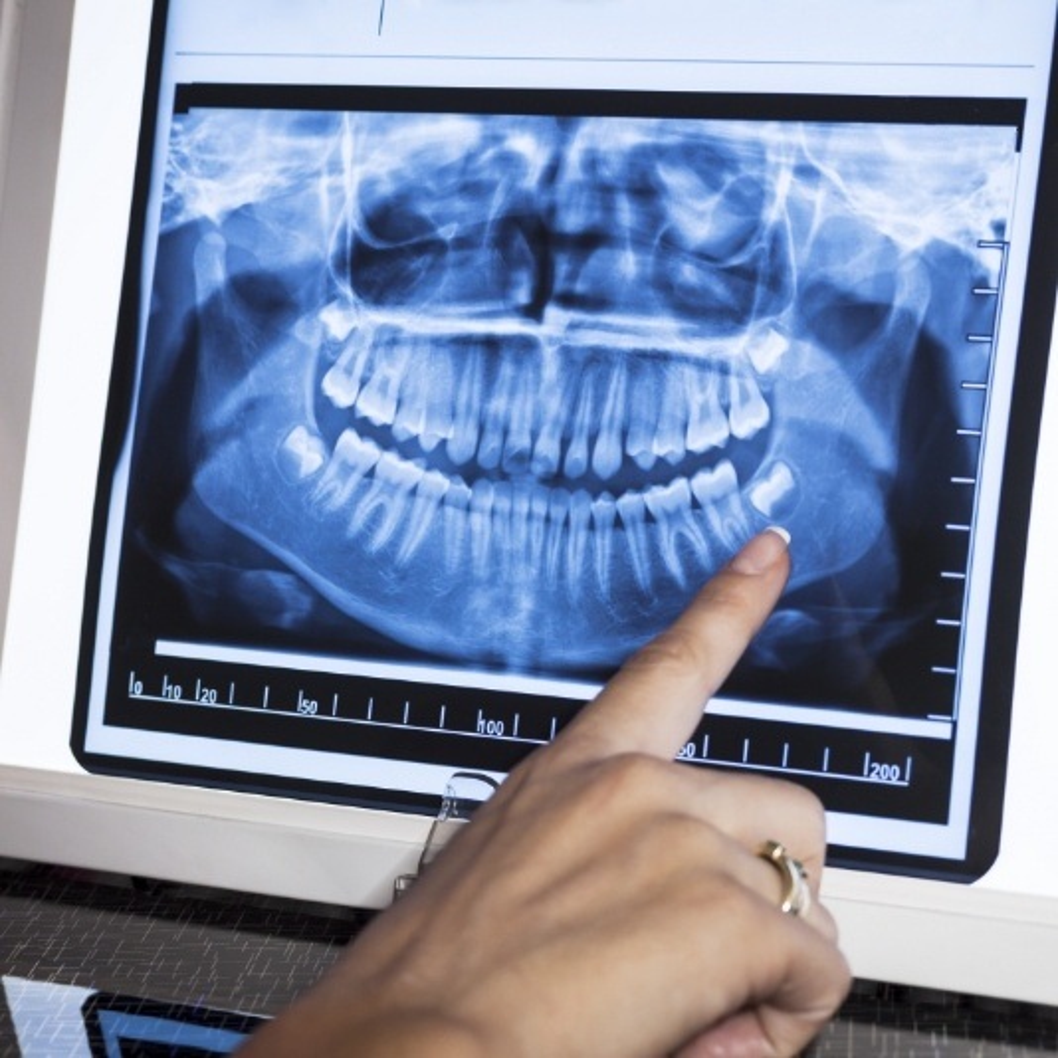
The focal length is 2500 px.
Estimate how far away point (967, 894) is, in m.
0.70
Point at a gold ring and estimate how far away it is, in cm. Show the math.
Pixel: (789, 878)
Opposite edges: (771, 843), (805, 914)
Span in pixels = √((805 − 771)² + (914 − 843)²) = 79 px
True span ≈ 1.7 cm
Distance = focal length × true span ÷ span in pixels = 2500 × 1.7 ÷ 79 = 53.8 cm
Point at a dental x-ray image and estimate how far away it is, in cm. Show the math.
Pixel: (567, 383)
Opposite edges: (139, 399), (987, 375)
Span in pixels = √((987 − 139)² + (399 − 375)²) = 848 px
True span ≈ 25.0 cm
Distance = focal length × true span ÷ span in pixels = 2500 × 25.0 ÷ 848 = 73.7 cm
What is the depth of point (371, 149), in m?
0.76
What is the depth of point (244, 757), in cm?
75.5
